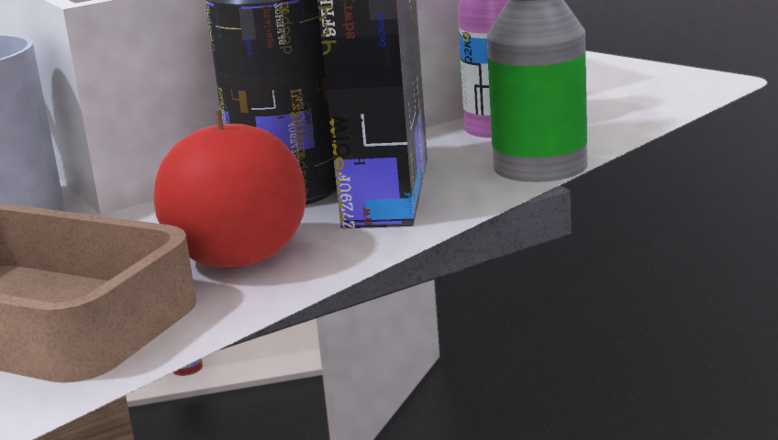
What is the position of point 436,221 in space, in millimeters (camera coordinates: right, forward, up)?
(25, 651, -1)

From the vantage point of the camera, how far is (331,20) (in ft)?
1.995

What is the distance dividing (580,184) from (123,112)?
2335mm

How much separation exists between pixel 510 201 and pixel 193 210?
18.5 centimetres

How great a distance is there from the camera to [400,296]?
2.010 meters

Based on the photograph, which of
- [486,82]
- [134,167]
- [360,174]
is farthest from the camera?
[486,82]

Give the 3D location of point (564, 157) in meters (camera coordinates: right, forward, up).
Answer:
(0.100, 0.690, 0.036)

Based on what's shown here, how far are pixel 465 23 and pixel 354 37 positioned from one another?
16.0cm

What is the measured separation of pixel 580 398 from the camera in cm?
203.3

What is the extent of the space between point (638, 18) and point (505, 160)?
389.5cm

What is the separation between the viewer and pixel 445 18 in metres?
0.786

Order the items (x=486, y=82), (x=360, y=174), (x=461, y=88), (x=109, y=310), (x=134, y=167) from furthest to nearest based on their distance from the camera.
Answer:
(x=461, y=88)
(x=486, y=82)
(x=134, y=167)
(x=360, y=174)
(x=109, y=310)

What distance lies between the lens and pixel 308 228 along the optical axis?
2.153 feet

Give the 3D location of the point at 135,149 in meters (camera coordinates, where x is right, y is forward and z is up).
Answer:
(-0.146, 0.700, 0.040)

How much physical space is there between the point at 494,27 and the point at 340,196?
0.133 m

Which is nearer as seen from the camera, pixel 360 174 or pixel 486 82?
pixel 360 174

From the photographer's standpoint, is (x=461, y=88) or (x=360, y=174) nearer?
(x=360, y=174)

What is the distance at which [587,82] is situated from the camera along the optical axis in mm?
868

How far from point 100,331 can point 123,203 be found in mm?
201

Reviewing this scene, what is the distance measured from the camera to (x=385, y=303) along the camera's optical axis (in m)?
1.957

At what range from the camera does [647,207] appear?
2.776 m

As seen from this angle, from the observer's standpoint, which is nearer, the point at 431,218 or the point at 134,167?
the point at 431,218

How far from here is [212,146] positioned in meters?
0.585
